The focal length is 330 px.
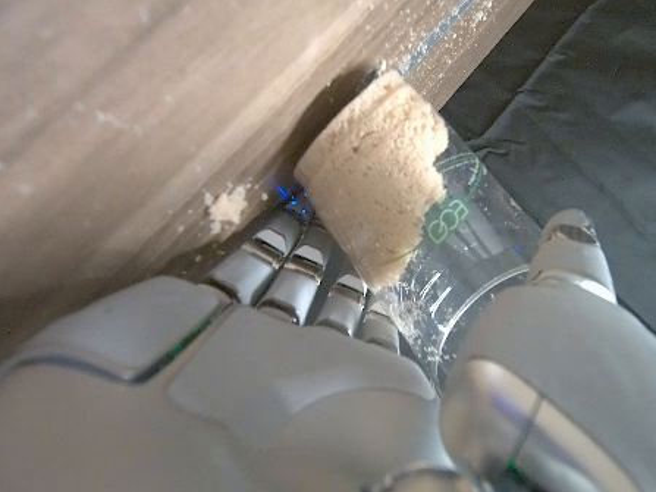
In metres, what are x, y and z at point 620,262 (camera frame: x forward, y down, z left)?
(0.426, 0.022, -0.428)

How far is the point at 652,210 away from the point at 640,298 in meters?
0.13

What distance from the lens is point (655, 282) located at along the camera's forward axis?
1.387 feet

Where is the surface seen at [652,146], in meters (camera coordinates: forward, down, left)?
(0.459, -0.147, -0.517)

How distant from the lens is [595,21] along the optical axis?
0.49 m

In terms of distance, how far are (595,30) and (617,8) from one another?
61 millimetres

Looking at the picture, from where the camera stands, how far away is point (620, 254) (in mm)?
429

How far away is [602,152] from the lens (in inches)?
18.24

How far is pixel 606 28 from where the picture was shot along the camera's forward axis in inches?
19.36

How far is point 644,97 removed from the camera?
0.47 m

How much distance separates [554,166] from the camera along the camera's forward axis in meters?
0.46

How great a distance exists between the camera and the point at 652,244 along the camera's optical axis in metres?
0.43

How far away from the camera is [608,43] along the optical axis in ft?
1.60

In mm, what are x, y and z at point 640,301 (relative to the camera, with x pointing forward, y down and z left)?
(417, 75, -453)
